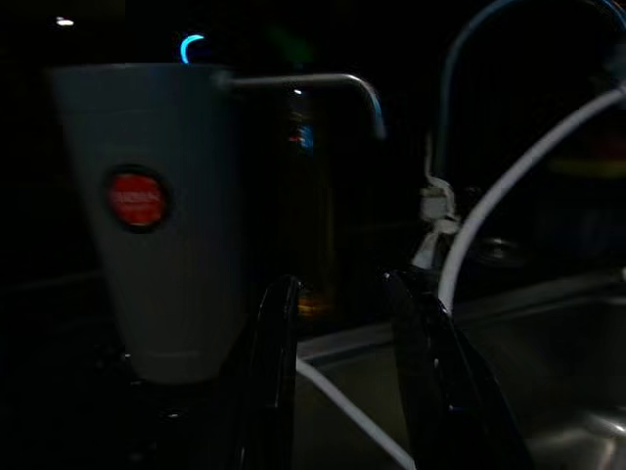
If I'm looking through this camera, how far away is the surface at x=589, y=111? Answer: Around 0.303 m
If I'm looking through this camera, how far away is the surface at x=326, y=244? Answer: Around 0.390 m
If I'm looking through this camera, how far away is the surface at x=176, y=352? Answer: Around 0.299 m
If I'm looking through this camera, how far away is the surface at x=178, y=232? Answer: Around 0.267 m
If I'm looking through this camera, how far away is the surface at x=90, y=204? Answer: Around 0.269 m
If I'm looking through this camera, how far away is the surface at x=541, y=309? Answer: Around 0.439 m
